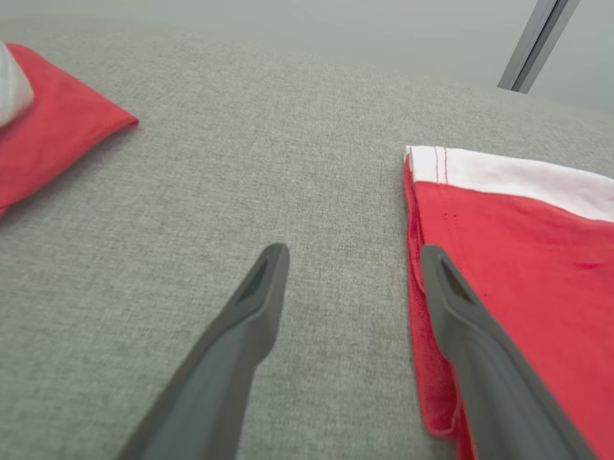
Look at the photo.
Q: I need to know which is nearer the camera, point [149, 128] or point [337, 257].
(A) point [149, 128]
(B) point [337, 257]
A: B
Q: Which is the more faraway one, point [28, 211] or point [452, 6]?
(A) point [28, 211]
(B) point [452, 6]
A: B
Q: From the camera, how far is point [68, 354]?
(A) 6.4 cm
(B) 12.0 cm
A: B
Q: distance point [68, 354] and point [337, 257]
(A) 54.3 cm
(B) 17.0 cm
(C) 9.5 cm
(D) 30.3 cm
A: C
